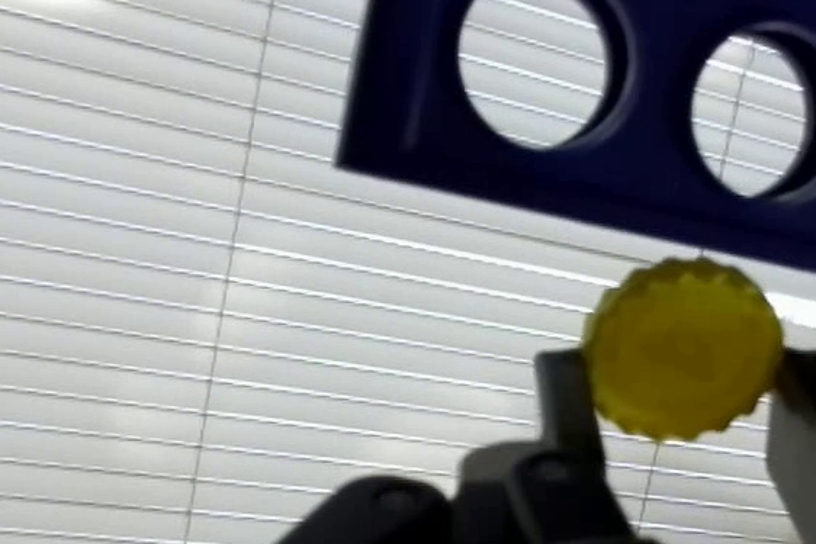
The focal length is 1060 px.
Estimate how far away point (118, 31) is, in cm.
62.6
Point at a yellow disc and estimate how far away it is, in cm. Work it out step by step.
Pixel: (684, 338)
Edge pixels: (589, 376), (777, 318)
Size in pixels = √((777 − 589)² + (376 − 318)²) = 197 px
True size ≈ 3.0 cm
Distance = focal length × true size / size in pixels = 1060 × 3.0 / 197 = 16.1 cm
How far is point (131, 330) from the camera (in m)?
0.648
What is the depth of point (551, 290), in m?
0.737
